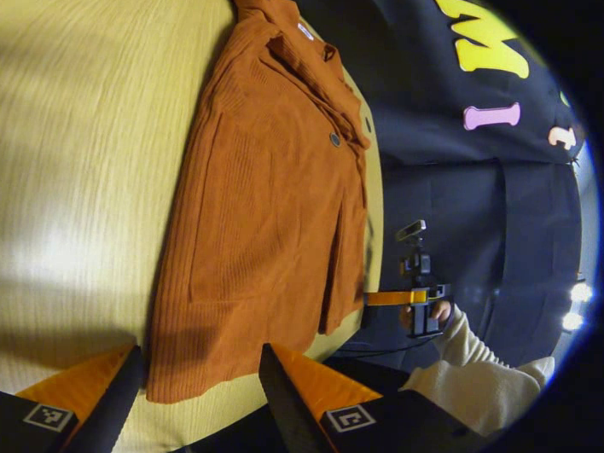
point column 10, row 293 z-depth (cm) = 6.3
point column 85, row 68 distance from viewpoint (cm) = 8.9
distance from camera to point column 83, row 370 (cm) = 7.5
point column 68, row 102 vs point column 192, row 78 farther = point column 192, row 78
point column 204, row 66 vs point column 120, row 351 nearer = point column 120, row 351
